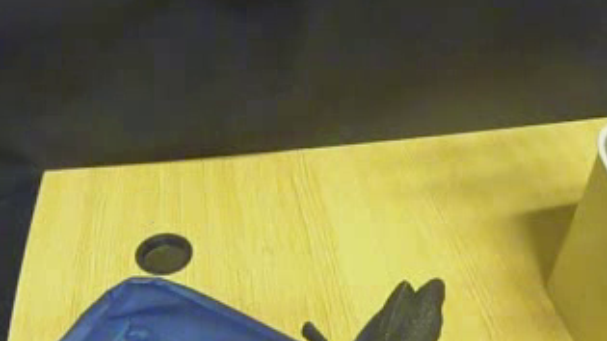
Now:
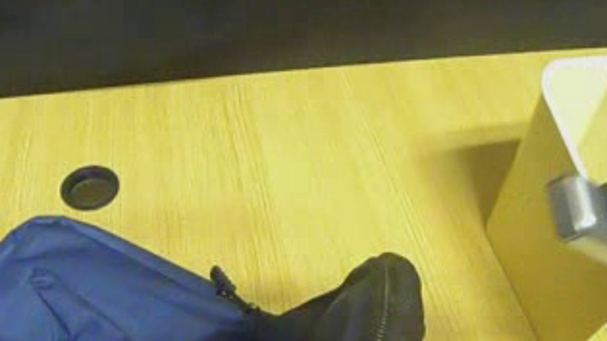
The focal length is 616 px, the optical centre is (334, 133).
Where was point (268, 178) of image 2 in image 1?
[339, 243]
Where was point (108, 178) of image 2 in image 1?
[182, 245]
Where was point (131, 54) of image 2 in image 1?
[204, 125]
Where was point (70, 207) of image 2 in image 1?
[147, 271]
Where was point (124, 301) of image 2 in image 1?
out of view
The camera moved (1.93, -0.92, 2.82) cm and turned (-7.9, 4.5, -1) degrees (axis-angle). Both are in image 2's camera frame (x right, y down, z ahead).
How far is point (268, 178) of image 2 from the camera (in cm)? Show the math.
Match in image 1: (339, 243)
Lens distortion: too large to triangulate
Estimated depth ≈ 60.7 cm
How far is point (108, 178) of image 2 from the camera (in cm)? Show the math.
Match in image 1: (182, 245)
Lens distortion: too large to triangulate
Estimated depth ≈ 58.8 cm
